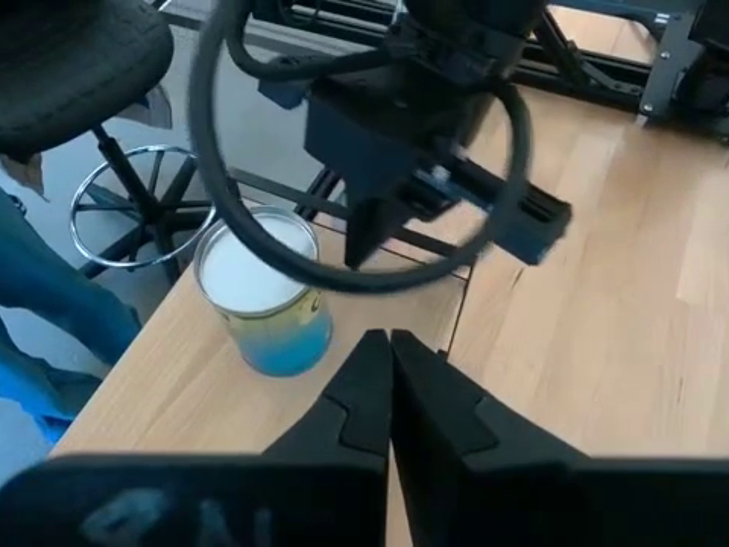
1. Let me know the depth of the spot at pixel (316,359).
0.327 m
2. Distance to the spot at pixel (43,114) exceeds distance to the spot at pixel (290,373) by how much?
0.552 m
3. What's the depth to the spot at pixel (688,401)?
0.453 m
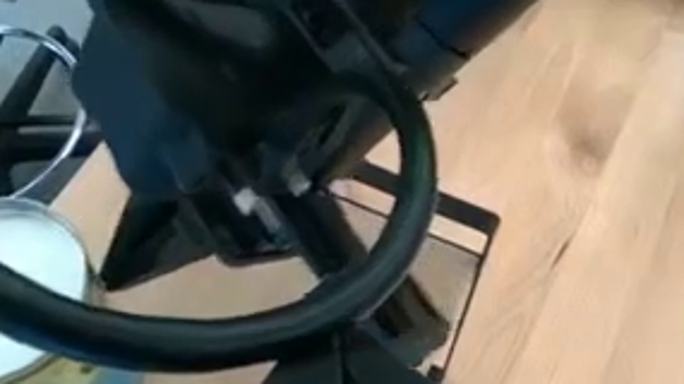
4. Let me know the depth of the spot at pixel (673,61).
0.625 m
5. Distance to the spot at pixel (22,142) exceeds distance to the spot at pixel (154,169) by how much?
1.228 m
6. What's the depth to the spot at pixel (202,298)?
0.343 m
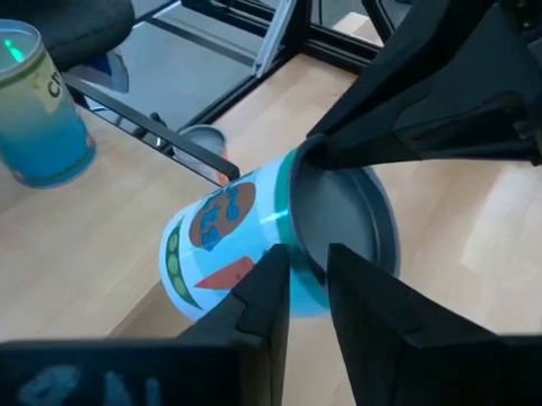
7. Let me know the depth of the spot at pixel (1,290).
0.236 m
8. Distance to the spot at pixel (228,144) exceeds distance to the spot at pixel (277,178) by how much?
0.402 m
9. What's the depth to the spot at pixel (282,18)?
0.588 m
